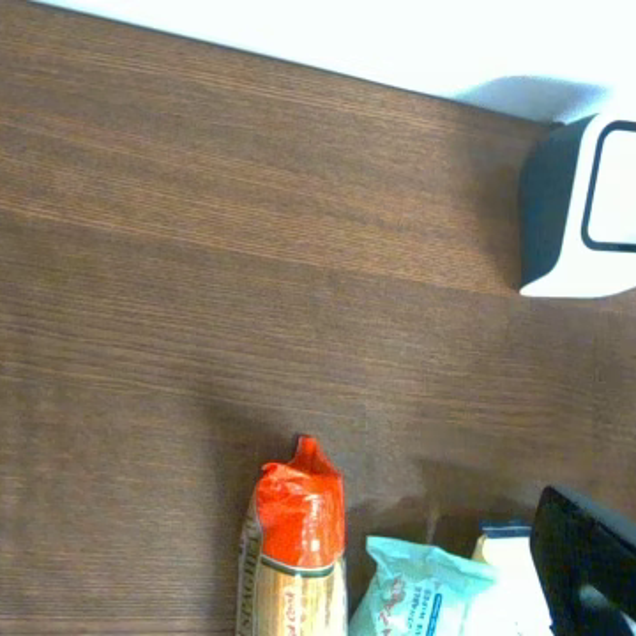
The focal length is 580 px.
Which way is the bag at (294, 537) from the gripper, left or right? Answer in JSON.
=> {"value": "right"}
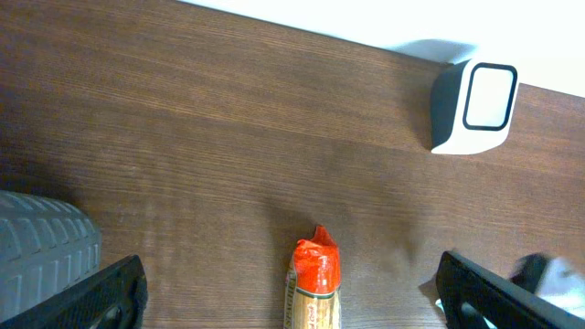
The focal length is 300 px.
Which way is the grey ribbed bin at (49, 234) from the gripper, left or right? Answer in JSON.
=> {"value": "left"}
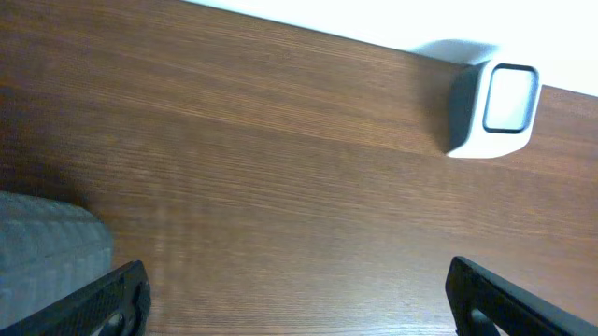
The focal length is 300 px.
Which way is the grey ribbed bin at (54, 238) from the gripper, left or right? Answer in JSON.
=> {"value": "left"}
